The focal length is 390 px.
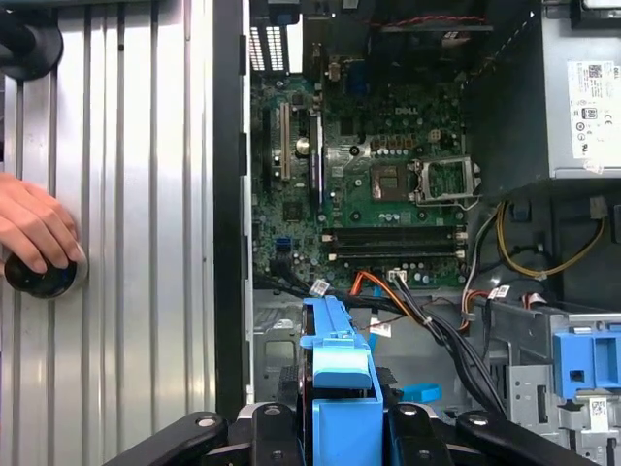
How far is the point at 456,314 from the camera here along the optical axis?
0.431 metres

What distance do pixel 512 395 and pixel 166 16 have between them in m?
0.537

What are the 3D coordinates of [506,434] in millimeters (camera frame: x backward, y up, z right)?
(-101, -52, 53)

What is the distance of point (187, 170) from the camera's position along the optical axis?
1.493 feet

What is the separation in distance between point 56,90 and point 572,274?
0.626 metres

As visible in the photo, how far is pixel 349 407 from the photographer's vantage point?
0.117 metres

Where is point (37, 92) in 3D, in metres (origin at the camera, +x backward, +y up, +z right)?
(-0.456, 0.173, -0.325)

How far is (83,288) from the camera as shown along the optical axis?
448 mm

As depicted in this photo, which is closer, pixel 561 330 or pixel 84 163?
pixel 561 330

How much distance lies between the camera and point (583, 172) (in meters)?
0.297

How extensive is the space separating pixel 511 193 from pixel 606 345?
0.516ft

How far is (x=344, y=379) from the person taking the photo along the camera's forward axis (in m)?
0.121

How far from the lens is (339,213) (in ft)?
1.426

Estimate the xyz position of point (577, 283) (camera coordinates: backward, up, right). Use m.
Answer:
(-0.398, -0.049, 0.282)

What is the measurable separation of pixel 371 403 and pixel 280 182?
338 mm

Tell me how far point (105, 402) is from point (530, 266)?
1.697ft

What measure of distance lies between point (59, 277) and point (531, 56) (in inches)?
19.76

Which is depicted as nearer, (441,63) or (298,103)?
(441,63)

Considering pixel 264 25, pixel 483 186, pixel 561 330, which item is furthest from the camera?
pixel 483 186

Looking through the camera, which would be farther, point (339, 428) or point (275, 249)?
point (275, 249)

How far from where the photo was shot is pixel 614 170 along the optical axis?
0.977 feet

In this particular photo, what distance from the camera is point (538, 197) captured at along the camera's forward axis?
418 mm

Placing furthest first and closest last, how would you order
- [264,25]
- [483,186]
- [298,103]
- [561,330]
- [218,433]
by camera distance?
1. [298,103]
2. [483,186]
3. [264,25]
4. [561,330]
5. [218,433]
